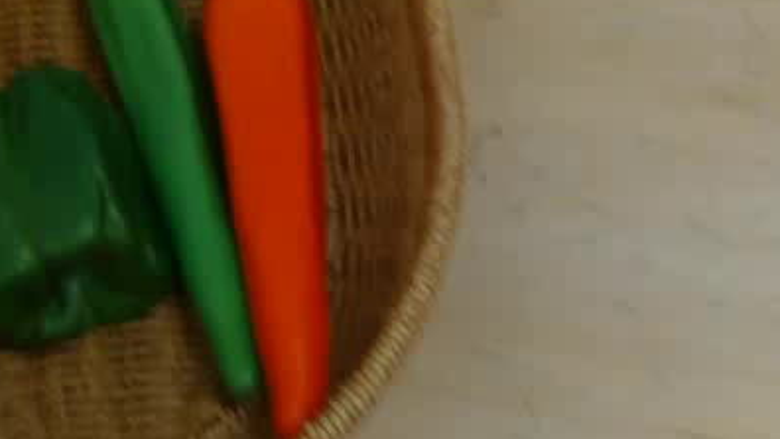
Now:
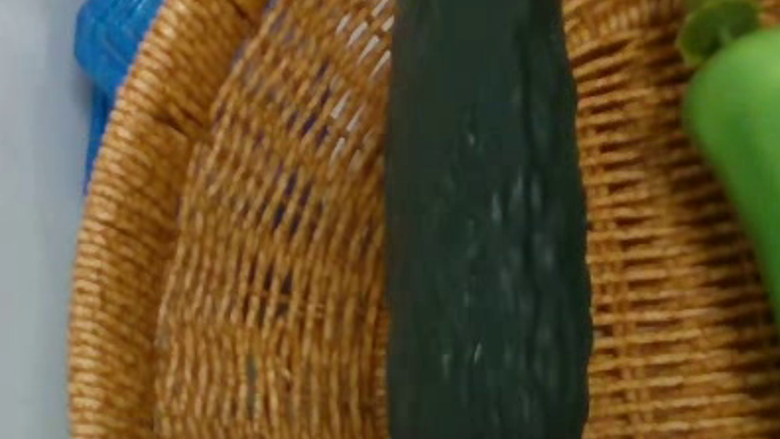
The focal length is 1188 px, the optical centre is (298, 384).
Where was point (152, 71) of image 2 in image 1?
out of view
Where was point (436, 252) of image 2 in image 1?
out of view
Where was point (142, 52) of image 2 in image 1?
out of view
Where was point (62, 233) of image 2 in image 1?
out of view
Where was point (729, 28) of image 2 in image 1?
out of view
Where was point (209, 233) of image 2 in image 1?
out of view
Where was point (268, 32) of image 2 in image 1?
out of view
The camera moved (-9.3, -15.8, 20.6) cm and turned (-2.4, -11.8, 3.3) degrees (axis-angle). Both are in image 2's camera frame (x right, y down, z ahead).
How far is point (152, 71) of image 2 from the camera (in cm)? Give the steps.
In image 1: out of view, so can't triangulate
Estimated depth ≈ 24.8 cm
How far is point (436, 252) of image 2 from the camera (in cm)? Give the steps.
In image 1: out of view, so can't triangulate
Estimated depth ≈ 17.9 cm
